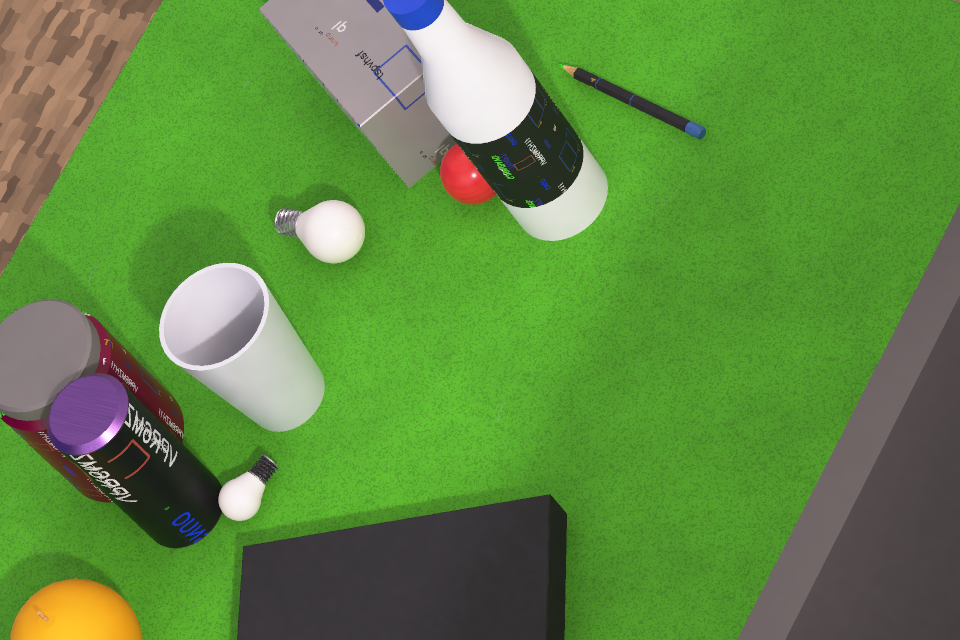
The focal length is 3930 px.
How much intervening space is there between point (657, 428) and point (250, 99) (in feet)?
1.325

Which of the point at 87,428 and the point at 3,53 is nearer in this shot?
the point at 87,428

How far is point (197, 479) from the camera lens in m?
2.331

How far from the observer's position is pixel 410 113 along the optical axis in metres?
2.382

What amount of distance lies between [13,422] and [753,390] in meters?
0.438

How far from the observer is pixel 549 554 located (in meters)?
2.224

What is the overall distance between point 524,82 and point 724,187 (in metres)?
0.151

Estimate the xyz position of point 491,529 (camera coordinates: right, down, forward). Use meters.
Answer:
(0.007, 0.120, 2.246)

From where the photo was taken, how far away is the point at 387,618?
224.4 cm

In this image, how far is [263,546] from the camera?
230.3 centimetres

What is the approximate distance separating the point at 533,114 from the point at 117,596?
0.373 metres

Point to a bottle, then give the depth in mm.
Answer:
[504, 121], 2257 mm

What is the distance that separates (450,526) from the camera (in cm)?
225.8

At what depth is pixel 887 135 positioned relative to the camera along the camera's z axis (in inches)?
90.64

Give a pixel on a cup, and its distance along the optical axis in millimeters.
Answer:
[242,346], 2375 millimeters

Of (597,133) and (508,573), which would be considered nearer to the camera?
(508,573)

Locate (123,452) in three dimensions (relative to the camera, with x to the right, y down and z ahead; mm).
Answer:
(-206, 76, 2266)

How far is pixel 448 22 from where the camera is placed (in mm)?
2206

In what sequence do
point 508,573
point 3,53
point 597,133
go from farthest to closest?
point 3,53
point 597,133
point 508,573
